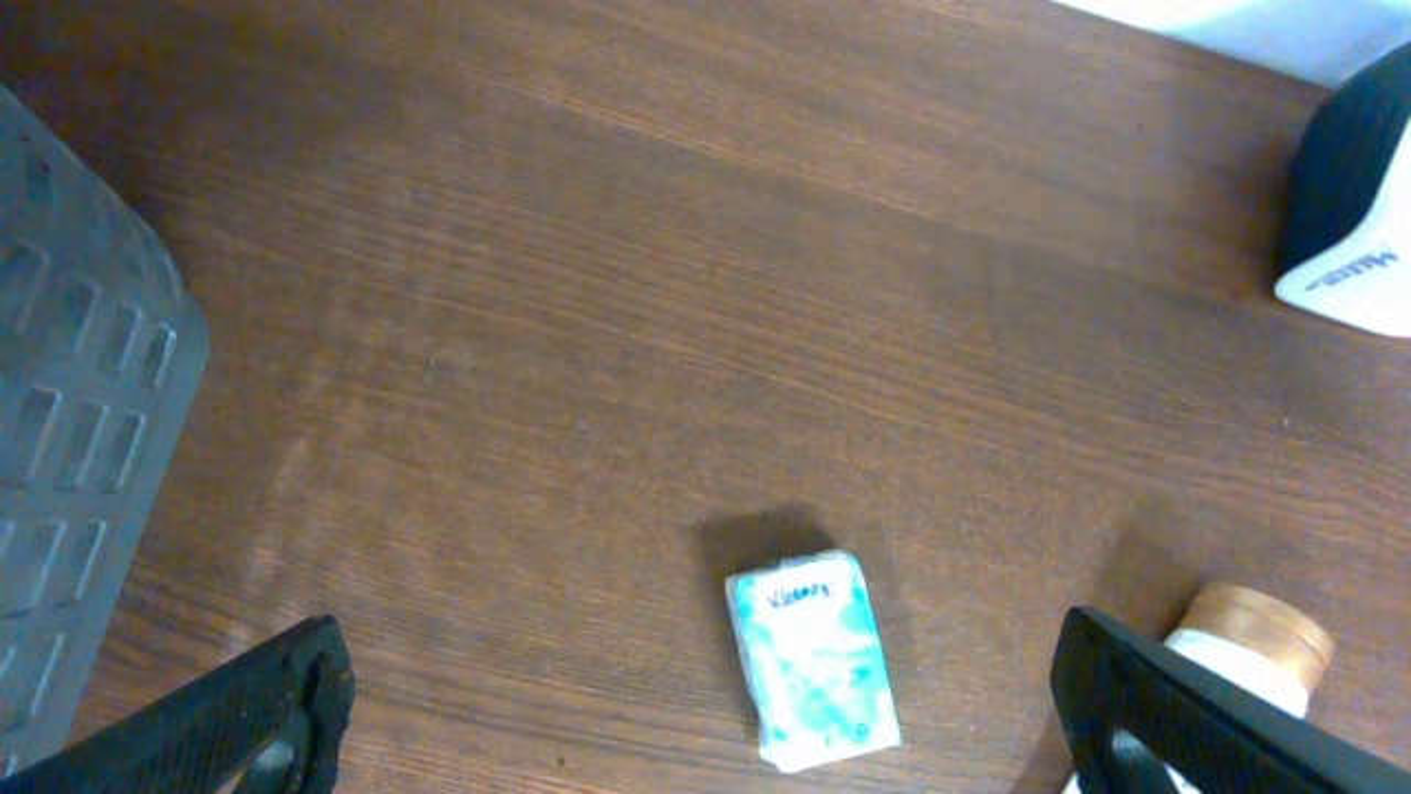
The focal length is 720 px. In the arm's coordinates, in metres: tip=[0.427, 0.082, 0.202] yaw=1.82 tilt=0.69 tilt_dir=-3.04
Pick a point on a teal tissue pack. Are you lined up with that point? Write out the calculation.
Teal tissue pack: at (801, 607)
Where the gripper would land if it went straight down: (646, 591)
Error right in the image ~ 0.060 m
Error up in the image ~ -0.005 m
Image right, in the arm's axes = (cos(yaw), sin(yaw)) = (cos(1.82), sin(1.82)) = (-0.247, 0.969)
Image up, in the arm's axes = (-sin(yaw), cos(yaw)) = (-0.969, -0.247)
Move = error right * image right + error up * image up = 0.060 * (-0.247, 0.969) + (-0.005) * (-0.969, -0.247) = (-0.010, 0.059) m
New position = tip + move = (0.427, 0.082) + (-0.010, 0.059) = (0.417, 0.141) m
Distance to move = sqrt((-0.010)**2 + 0.059**2) = 0.060 m
Lined up (within 0.02 m)? 0.060 >= 0.02, so no
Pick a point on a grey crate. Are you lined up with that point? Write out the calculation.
Grey crate: at (104, 342)
Where the gripper would land if it went straight down: (646, 591)
Error right in the image ~ -0.170 m
Error up in the image ~ 0.076 m
Image right, in the arm's axes = (cos(yaw), sin(yaw)) = (cos(1.82), sin(1.82)) = (-0.247, 0.969)
Image up, in the arm's axes = (-sin(yaw), cos(yaw)) = (-0.969, -0.247)
Move = error right * image right + error up * image up = -0.170 * (-0.247, 0.969) + 0.076 * (-0.969, -0.247) = (-0.032, -0.184) m
New position = tip + move = (0.427, 0.082) + (-0.032, -0.184) = (0.395, -0.102) m
Distance to move = sqrt((-0.032)**2 + (-0.184)**2) = 0.187 m
Lined up (within 0.02 m)? 0.187 >= 0.02, so no
